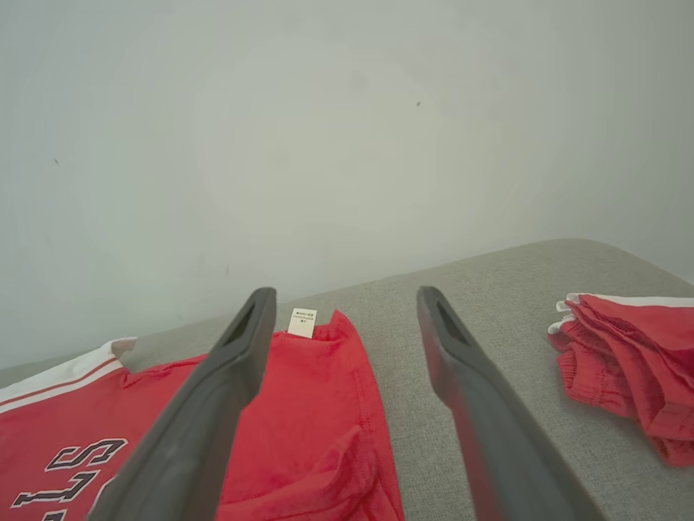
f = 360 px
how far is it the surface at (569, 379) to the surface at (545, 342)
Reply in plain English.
Approximately 6.5 centimetres.

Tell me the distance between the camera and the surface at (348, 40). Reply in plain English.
Estimated at 49.5 centimetres.

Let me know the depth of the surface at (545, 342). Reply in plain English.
Depth: 29.9 centimetres.

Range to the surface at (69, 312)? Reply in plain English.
That's 63.8 centimetres.

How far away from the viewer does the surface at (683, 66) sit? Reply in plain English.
Looks like 52.9 centimetres.

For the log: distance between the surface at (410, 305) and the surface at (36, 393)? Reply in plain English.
Around 38.3 centimetres, point to point.

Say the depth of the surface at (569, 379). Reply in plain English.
Roughly 23.8 centimetres from the viewpoint.

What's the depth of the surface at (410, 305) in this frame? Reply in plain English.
38.9 centimetres or so.

